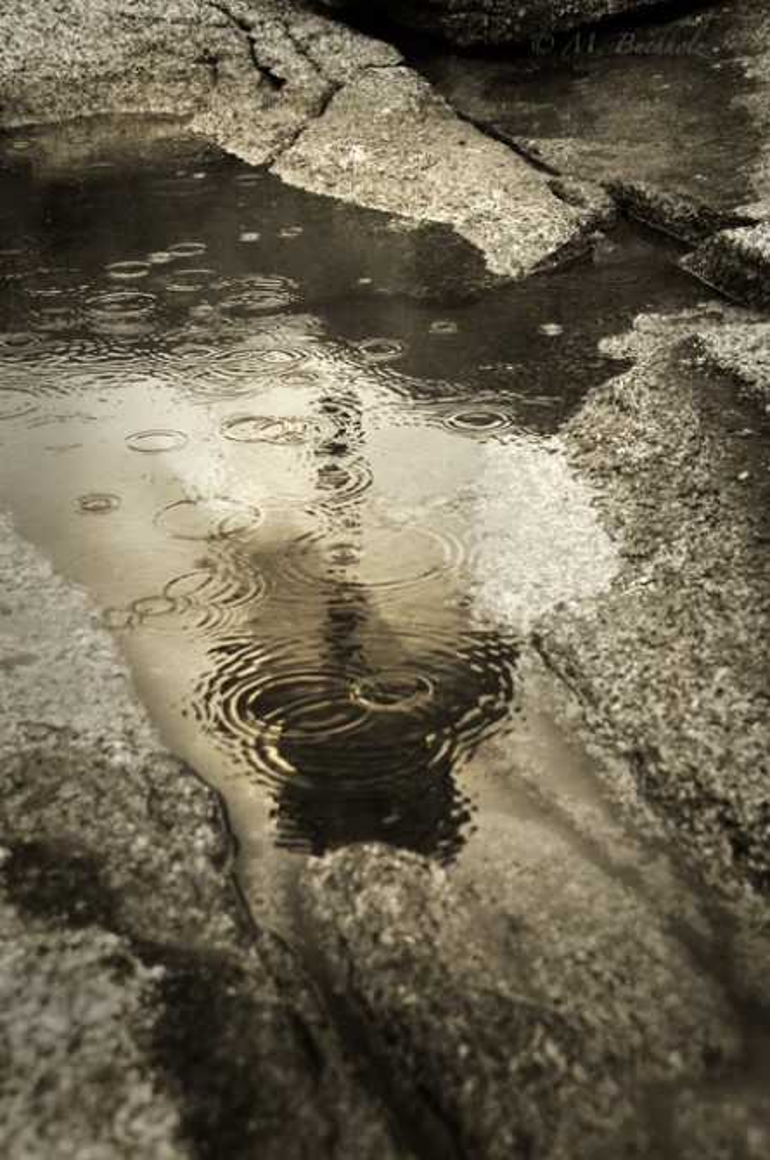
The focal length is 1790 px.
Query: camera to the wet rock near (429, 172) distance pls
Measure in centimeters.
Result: Somewhere near 310.8 centimeters.
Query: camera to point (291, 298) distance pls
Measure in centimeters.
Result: Somewhere near 268.4 centimeters.
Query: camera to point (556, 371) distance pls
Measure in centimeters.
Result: Somewhere near 245.4 centimeters.
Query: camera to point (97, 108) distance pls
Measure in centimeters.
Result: Somewhere near 354.5 centimeters.
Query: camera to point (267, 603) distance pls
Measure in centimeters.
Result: Somewhere near 198.2 centimeters.
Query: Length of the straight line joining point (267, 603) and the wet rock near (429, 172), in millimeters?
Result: Roughly 1359 millimeters in a straight line.
